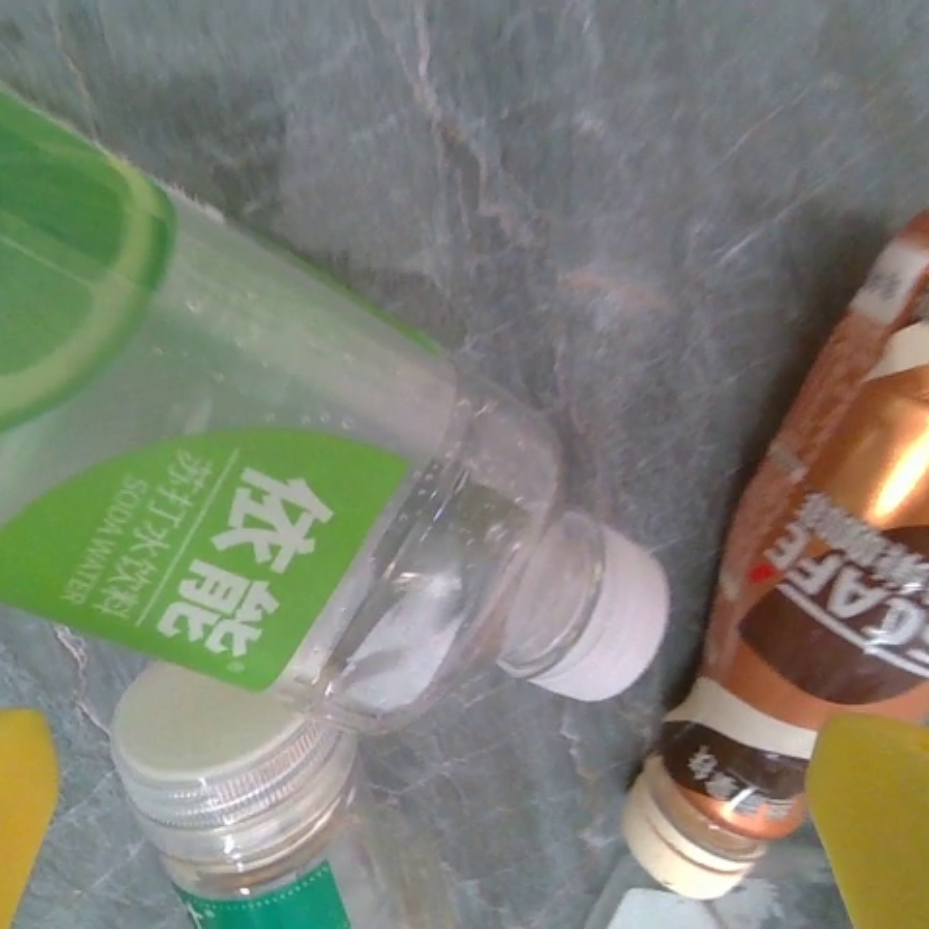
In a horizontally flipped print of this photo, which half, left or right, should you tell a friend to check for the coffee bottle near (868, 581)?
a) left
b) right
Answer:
a)
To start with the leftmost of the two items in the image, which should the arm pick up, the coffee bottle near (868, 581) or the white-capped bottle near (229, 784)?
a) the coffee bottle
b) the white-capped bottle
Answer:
b)
